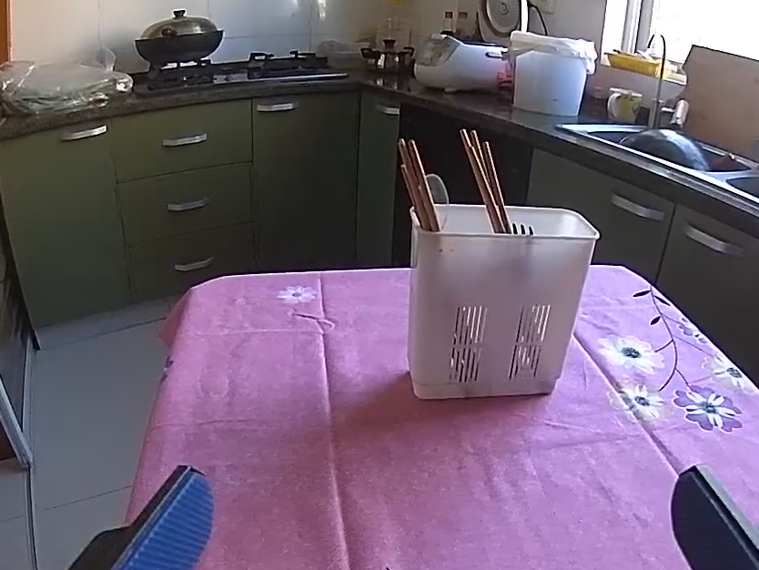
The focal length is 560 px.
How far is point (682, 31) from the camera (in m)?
1.51
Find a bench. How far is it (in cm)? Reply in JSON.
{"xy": [356, 496], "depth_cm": 38.5}
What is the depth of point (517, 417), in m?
0.48
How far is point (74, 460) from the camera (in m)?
1.23
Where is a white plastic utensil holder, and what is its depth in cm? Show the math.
Position in the image: (501, 305)
Edge pixels: (410, 300), (577, 305)
Size in the image = sqrt((577 - 410)**2 + (305 - 300)**2) = 167 px
Physical size ~ 13.9 cm
Depth = focal length * physical size / size in the image = 560 * 13.9 / 167 = 46.6 cm
